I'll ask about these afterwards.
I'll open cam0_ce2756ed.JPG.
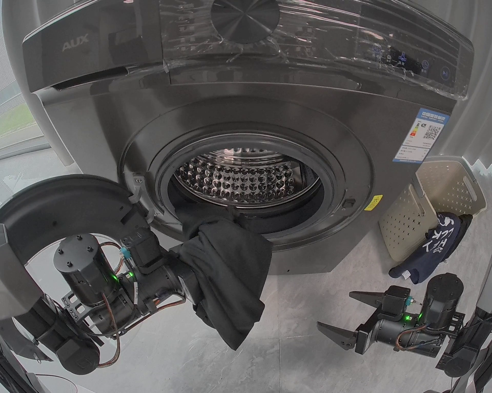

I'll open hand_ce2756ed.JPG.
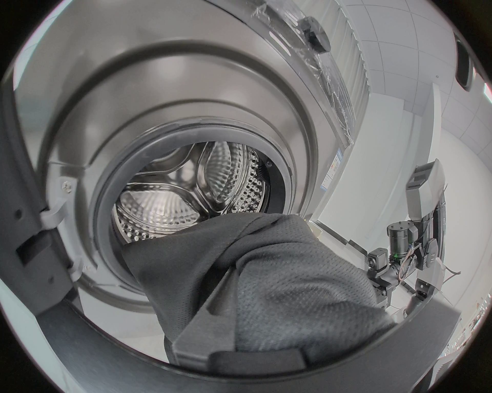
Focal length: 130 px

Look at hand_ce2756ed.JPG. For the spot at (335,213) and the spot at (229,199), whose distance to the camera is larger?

The spot at (335,213)

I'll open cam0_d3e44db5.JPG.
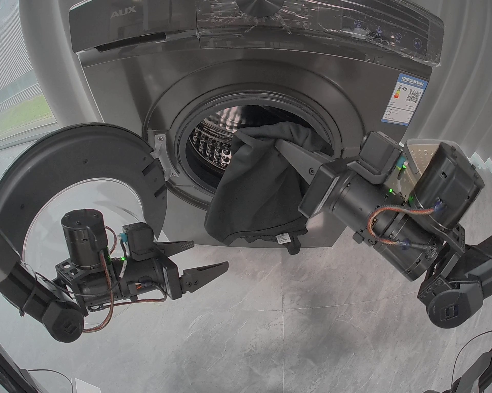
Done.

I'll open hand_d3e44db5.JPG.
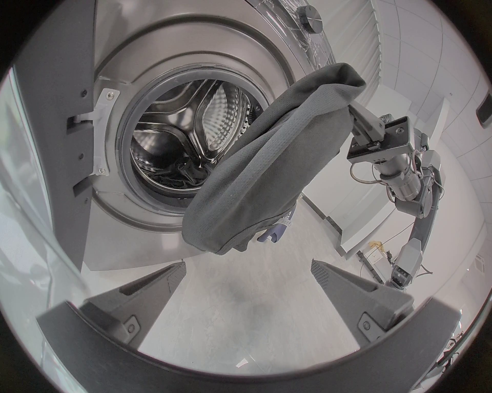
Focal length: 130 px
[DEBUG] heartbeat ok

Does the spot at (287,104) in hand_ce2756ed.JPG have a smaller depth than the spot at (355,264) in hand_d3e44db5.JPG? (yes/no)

Yes

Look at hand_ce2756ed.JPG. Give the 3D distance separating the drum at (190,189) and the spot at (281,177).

335 mm

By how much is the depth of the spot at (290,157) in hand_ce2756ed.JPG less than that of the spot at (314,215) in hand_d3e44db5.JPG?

1916 mm

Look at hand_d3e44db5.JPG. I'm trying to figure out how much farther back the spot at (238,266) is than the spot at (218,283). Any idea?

127 mm

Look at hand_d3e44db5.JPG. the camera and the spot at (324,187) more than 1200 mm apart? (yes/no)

Yes

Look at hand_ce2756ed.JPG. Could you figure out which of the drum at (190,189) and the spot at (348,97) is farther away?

The drum at (190,189)

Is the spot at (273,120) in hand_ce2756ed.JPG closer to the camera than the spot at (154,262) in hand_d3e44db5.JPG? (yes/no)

Yes

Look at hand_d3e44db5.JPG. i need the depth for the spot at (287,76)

194 mm

